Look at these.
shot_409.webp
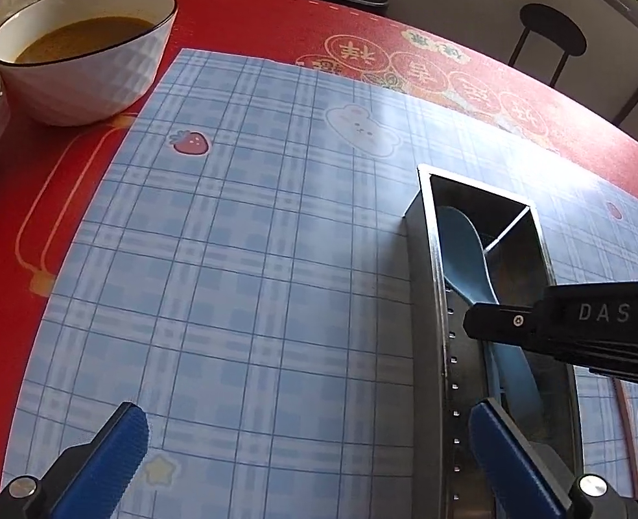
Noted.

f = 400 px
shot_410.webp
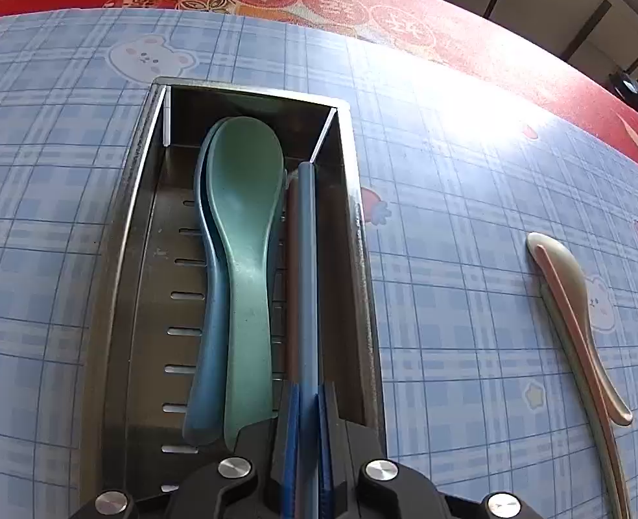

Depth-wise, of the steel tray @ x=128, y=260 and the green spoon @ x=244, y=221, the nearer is the steel tray.
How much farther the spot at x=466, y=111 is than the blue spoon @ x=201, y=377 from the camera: 17.1cm.
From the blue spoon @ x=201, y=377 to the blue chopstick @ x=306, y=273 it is 5.3cm.
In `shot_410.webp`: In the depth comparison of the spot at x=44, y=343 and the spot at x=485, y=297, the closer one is the spot at x=44, y=343.
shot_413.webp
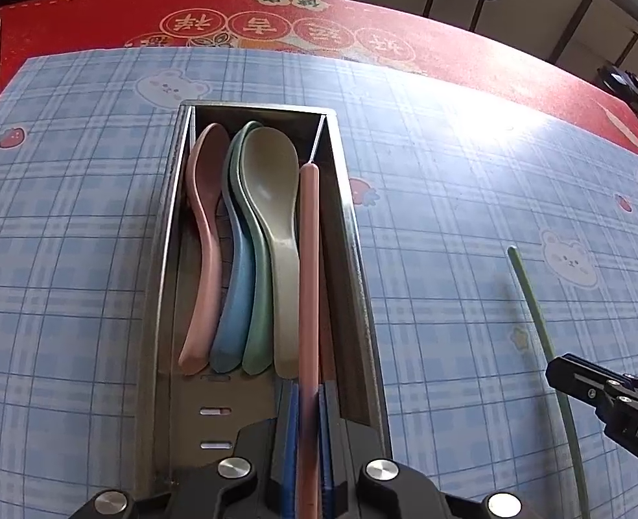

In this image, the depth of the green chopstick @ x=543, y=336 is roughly 23.4cm.
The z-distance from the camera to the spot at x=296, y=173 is 23.5cm.
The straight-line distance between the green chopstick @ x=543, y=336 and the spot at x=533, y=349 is 1.4cm.
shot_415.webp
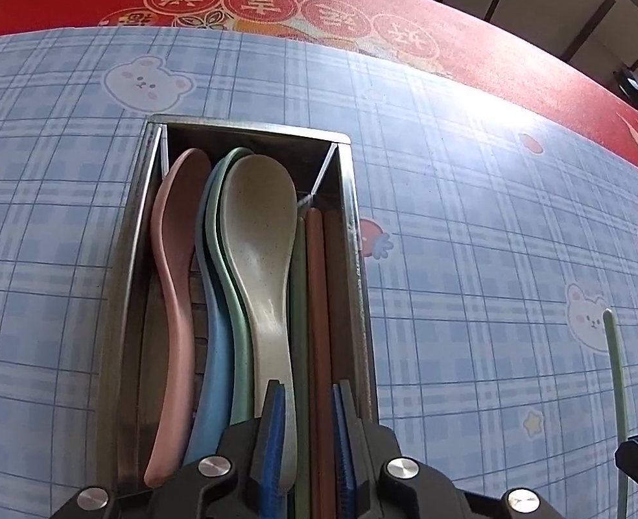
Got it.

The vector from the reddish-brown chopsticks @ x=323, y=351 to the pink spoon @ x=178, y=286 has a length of 6.6cm.
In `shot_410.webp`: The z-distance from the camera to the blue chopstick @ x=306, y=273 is 14.5cm.
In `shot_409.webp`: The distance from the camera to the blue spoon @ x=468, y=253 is 24.7cm.
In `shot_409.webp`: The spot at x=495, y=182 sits 32.6cm from the camera.
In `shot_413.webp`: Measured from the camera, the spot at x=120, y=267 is 20.0cm away.
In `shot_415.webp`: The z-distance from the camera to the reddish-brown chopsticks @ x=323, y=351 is 16.5cm.
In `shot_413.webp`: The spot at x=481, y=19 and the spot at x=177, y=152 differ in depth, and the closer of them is the spot at x=177, y=152.
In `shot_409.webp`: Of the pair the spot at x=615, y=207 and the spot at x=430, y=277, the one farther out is the spot at x=615, y=207.
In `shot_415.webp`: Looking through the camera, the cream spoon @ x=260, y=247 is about 17.2cm away.
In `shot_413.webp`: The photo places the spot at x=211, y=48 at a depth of 33.8cm.
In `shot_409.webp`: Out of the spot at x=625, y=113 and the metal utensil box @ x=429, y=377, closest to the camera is the metal utensil box @ x=429, y=377.
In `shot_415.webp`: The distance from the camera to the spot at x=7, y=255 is 15.6cm.
